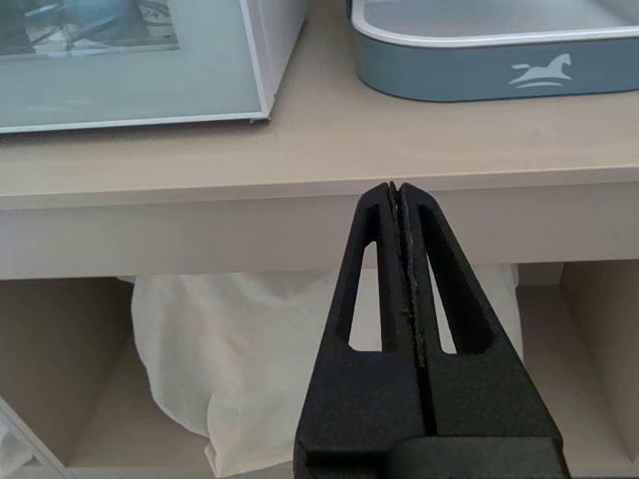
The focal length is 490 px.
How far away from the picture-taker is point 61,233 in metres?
0.441

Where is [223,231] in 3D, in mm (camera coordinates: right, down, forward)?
(-79, -7, 422)

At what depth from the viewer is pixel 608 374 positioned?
70.8 centimetres

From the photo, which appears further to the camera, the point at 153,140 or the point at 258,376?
the point at 258,376

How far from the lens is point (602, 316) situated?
0.723 meters

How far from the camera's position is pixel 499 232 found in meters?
0.401

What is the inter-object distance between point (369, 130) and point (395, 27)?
0.801 ft

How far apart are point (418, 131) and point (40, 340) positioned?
1.954 ft

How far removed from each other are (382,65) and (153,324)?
43.1 cm

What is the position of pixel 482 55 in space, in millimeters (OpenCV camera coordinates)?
(144, -162, 422)

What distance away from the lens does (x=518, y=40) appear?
410 millimetres

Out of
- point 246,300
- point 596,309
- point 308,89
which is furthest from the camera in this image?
point 596,309

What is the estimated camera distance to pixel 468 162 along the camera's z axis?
376 mm

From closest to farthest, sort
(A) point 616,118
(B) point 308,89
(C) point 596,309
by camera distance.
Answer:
1. (A) point 616,118
2. (B) point 308,89
3. (C) point 596,309

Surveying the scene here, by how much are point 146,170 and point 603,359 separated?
27.15 inches

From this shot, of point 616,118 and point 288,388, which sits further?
point 288,388

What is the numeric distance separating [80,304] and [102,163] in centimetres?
44.1

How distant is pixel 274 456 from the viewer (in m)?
0.711

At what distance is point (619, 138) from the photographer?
37.8 cm

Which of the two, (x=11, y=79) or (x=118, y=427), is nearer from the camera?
(x=11, y=79)

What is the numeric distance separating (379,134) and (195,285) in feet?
1.039

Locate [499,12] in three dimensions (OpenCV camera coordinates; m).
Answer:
(0.236, -0.297, 0.623)

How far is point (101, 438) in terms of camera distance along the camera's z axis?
782 millimetres
